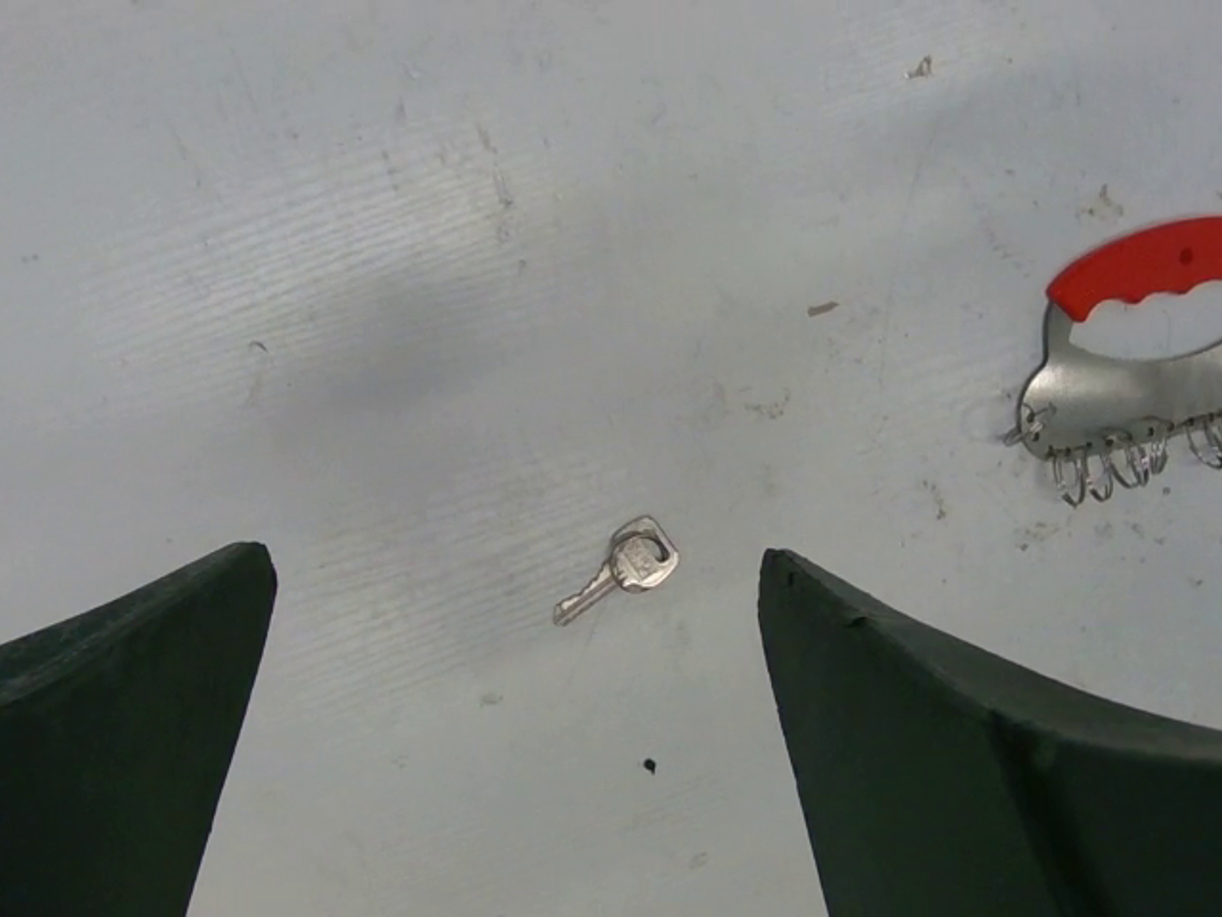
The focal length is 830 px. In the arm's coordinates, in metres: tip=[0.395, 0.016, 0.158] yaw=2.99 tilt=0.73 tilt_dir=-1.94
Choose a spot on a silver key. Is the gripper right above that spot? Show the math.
Silver key: at (638, 564)
Spot straight below the gripper: (452, 441)
Gap right in the image ≈ 0.070 m
Gap up in the image ≈ -0.049 m
Image right, in the arm's axes = (cos(yaw), sin(yaw)) = (cos(2.99), sin(2.99)) = (-0.989, 0.151)
Image up, in the arm's axes = (-sin(yaw), cos(yaw)) = (-0.151, -0.989)
Move = gap right · image right + gap up · image up = 0.070 · (-0.989, 0.151) + (-0.049) · (-0.151, -0.989) = (-0.062, 0.059) m
New position = tip + move = (0.395, 0.016) + (-0.062, 0.059) = (0.333, 0.075) m
Length of the move = √((-0.062)² + 0.059²) = 0.086 m
Lined up (within 0.02 m)? 0.086 ≥ 0.02, so no
